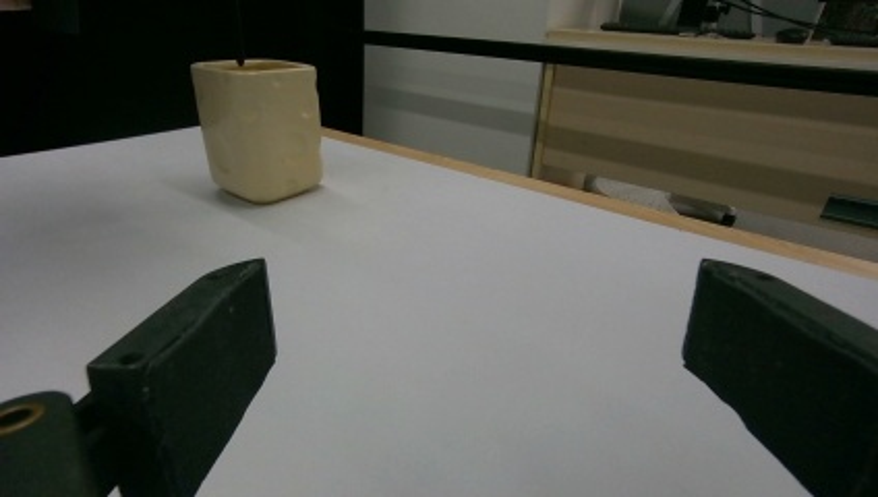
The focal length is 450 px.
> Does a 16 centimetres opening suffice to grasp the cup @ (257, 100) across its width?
yes
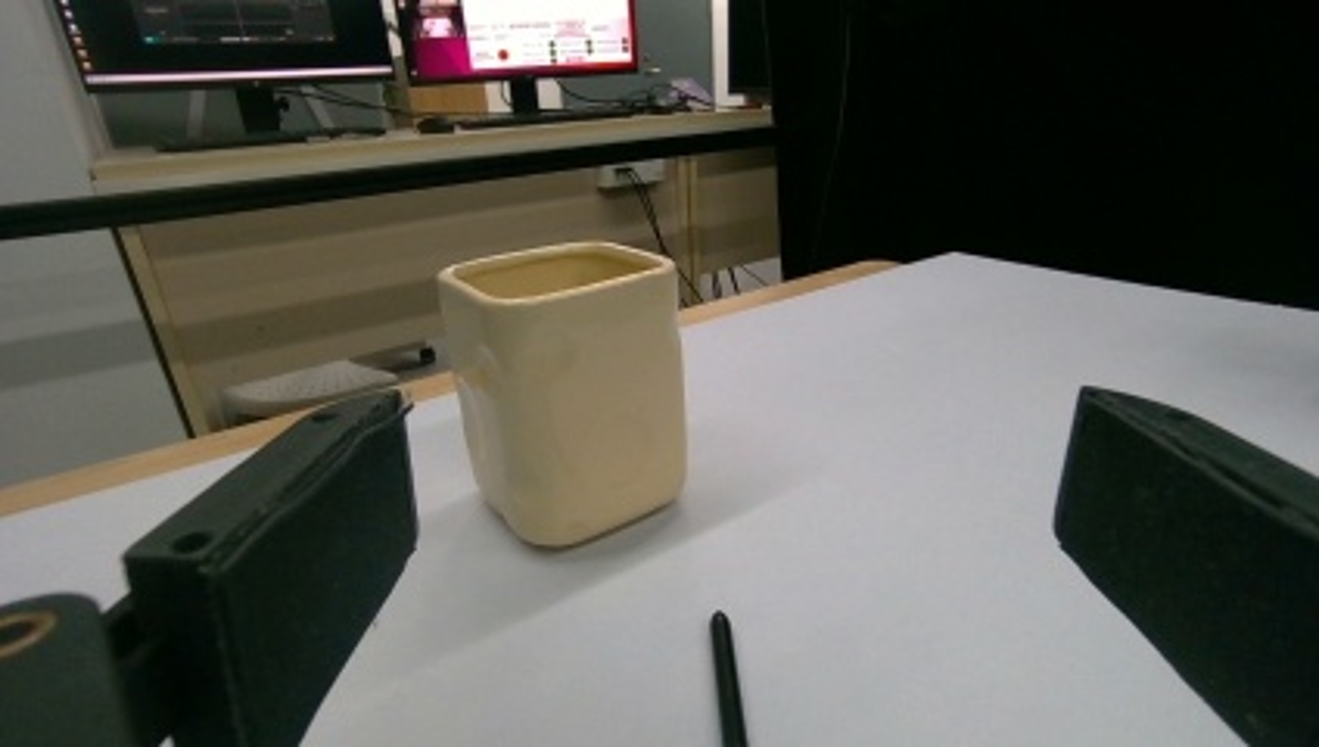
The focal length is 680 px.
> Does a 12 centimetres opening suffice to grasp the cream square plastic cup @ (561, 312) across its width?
yes
